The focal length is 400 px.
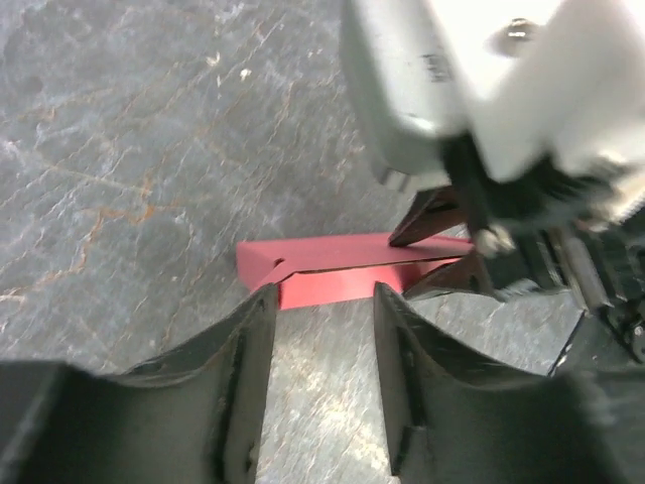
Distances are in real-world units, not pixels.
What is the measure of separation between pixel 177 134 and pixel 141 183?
0.043m

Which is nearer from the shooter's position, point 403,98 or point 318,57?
point 403,98

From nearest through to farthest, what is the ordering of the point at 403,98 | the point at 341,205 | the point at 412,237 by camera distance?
the point at 403,98, the point at 412,237, the point at 341,205

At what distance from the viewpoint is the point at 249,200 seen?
27.5 centimetres

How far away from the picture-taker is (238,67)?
30.2 centimetres

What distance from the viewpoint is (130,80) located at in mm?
265

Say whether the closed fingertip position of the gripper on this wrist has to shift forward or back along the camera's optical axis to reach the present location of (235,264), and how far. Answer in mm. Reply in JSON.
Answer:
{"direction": "forward", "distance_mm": 103}

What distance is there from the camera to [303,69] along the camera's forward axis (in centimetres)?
32.6

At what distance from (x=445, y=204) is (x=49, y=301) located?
0.213 m

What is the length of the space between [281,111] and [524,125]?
27.7 cm

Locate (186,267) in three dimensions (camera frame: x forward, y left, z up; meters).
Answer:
(0.246, 0.088, -0.015)

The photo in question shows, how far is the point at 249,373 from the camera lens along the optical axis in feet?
0.353

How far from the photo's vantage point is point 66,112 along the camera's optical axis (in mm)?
243

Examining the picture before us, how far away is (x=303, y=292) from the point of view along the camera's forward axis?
185 millimetres

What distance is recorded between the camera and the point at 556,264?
0.105 metres

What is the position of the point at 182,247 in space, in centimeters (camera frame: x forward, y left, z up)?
(24.8, 9.2, -0.3)

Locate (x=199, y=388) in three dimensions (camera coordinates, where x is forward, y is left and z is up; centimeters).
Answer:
(6.9, 2.3, -2.5)

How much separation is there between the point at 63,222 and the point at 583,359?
1.387 ft

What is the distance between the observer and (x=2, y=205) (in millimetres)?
216

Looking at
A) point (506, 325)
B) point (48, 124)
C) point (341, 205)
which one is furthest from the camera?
point (506, 325)

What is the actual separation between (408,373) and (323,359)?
0.583 ft

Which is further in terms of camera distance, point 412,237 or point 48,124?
point 48,124

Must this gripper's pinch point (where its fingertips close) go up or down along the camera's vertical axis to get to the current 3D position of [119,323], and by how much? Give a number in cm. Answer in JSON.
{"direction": "down", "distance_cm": 2.6}

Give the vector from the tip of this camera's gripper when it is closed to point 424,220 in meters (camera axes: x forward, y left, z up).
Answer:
(0.043, -0.049, 0.030)

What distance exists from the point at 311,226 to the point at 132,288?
0.124 metres

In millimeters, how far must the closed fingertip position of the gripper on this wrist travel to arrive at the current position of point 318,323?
125

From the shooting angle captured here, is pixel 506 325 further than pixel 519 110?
Yes
